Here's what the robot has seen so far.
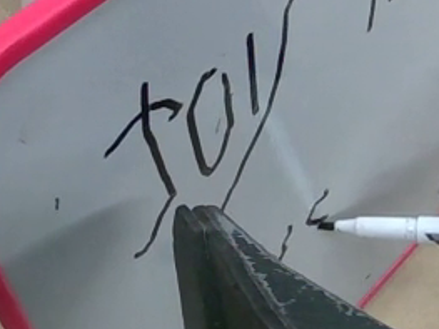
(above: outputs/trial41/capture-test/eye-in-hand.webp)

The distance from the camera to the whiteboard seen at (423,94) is 28 centimetres.
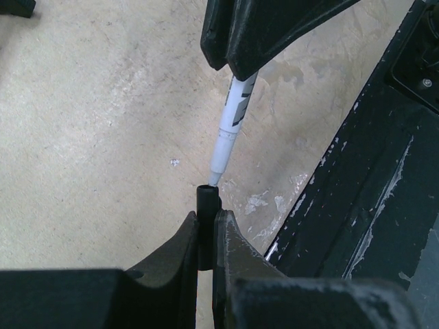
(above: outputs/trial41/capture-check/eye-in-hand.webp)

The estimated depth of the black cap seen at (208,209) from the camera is 14 centimetres.
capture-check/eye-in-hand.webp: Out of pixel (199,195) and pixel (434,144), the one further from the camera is pixel (434,144).
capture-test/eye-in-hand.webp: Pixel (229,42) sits 16 centimetres from the camera.
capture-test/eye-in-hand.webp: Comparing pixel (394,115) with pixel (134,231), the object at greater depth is pixel (394,115).
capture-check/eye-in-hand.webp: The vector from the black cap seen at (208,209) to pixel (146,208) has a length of 9 centimetres.
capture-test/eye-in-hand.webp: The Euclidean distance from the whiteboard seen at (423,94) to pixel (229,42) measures 14 centimetres.
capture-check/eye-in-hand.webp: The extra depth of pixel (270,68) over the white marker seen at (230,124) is 14 centimetres.
